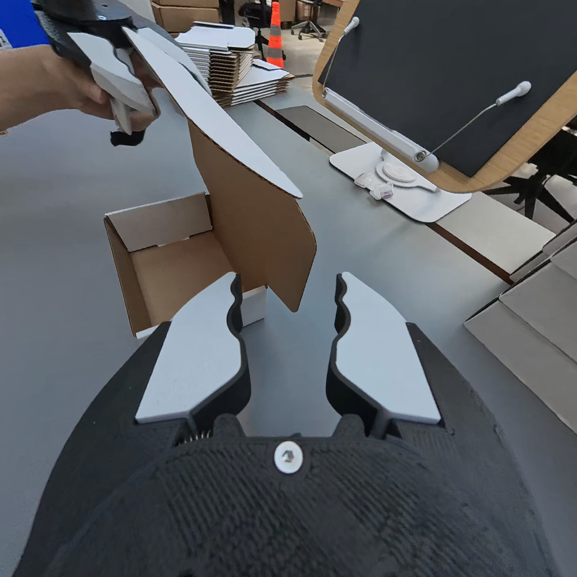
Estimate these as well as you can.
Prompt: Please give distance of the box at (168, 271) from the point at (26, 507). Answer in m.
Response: about 0.203 m

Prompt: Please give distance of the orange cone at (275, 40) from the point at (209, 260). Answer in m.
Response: about 2.466 m

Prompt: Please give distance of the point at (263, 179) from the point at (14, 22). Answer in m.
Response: about 0.862 m

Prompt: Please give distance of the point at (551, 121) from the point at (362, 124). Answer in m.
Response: about 0.186 m

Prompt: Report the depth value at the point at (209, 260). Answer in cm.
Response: about 29.0 cm

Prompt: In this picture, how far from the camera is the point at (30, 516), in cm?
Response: about 15.5 cm

